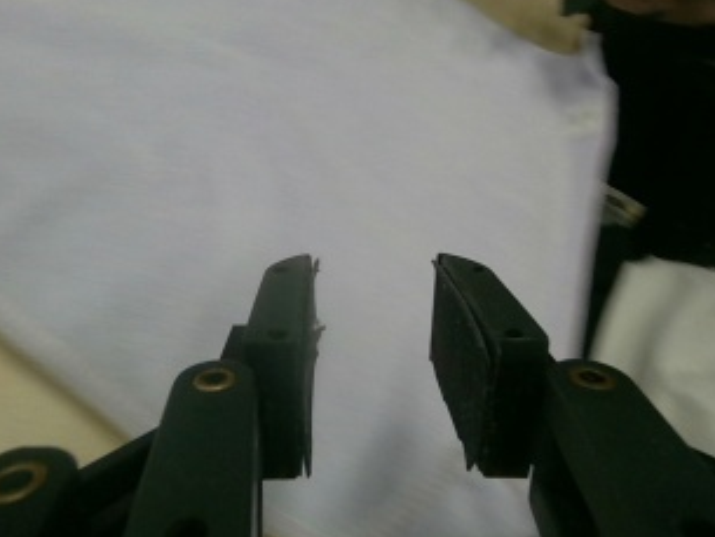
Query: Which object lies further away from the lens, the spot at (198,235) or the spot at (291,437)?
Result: the spot at (198,235)
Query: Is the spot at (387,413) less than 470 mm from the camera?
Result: yep
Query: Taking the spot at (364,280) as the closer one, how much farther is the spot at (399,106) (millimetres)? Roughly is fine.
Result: 83 mm
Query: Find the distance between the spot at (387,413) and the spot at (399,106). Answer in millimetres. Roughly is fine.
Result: 188 mm
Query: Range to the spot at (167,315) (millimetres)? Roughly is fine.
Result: 174 mm
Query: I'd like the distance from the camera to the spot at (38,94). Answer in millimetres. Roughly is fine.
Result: 197 mm
